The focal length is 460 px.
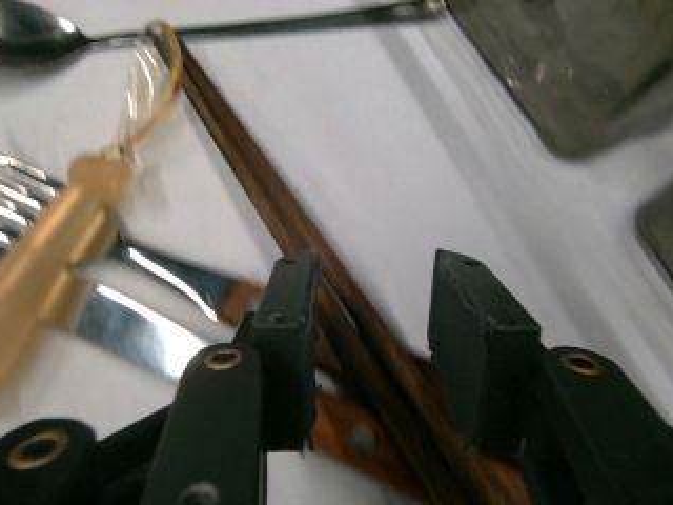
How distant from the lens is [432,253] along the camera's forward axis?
133 mm

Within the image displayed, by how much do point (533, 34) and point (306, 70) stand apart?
73 millimetres

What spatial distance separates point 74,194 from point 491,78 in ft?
0.453

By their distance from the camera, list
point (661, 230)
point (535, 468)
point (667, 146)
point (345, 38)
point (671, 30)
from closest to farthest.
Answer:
point (535, 468), point (671, 30), point (661, 230), point (667, 146), point (345, 38)

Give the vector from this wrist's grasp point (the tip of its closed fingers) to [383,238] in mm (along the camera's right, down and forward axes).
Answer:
(7, -11, 22)

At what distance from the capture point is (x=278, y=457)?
0.111 m

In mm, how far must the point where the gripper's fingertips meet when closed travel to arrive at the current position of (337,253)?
23

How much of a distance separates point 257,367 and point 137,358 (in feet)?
0.233

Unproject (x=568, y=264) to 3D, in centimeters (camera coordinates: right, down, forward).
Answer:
(6.6, 0.3, 13.1)

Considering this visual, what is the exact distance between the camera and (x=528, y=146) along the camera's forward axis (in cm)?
14.6

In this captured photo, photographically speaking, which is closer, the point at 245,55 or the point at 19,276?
the point at 19,276

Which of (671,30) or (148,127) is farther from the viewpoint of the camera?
(148,127)

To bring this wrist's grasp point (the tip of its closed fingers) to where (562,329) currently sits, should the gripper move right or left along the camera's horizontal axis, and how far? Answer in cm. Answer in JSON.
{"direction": "right", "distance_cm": 5.4}

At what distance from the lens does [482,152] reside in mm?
146

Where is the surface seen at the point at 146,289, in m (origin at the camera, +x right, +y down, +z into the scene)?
(-0.054, 0.011, 0.130)

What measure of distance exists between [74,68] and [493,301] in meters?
0.167

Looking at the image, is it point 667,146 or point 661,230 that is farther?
point 667,146

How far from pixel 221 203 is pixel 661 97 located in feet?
0.418

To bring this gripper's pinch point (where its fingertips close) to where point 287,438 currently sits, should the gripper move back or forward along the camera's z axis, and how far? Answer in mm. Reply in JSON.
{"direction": "back", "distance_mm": 40}

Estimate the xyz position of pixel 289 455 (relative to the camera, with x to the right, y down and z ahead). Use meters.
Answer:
(-0.012, 0.050, 0.112)

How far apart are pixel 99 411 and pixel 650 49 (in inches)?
6.35

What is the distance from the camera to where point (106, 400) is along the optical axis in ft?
0.387

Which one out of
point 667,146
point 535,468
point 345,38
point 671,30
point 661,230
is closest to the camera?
point 535,468

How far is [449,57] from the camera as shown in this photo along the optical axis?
0.529ft

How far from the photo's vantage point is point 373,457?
0.107 metres

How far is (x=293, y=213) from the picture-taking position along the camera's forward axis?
0.137 meters

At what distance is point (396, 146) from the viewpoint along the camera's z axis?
0.147m
